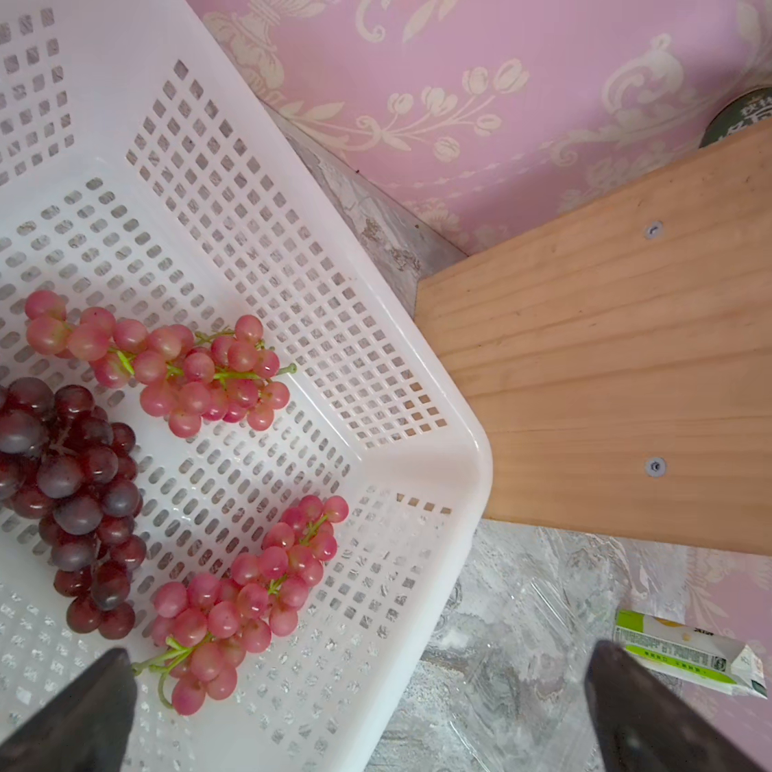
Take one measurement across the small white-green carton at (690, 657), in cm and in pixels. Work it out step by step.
True size ≈ 5.5 cm
Endpoints: (684, 679), (699, 629)
Size in the image = sqrt((699 - 684)^2 + (679 - 629)^2) = 52 px
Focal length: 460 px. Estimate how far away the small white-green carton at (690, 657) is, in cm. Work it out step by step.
Distance from the camera = focal length * true size / size in the image = 460 * 5.5 / 52 = 48.7 cm
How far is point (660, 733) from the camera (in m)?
0.073
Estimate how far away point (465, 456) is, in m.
0.321
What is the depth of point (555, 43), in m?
0.298
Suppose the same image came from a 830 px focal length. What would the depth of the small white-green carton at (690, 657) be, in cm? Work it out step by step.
Distance from the camera = focal length * true size / size in the image = 830 * 5.5 / 52 = 87.8 cm
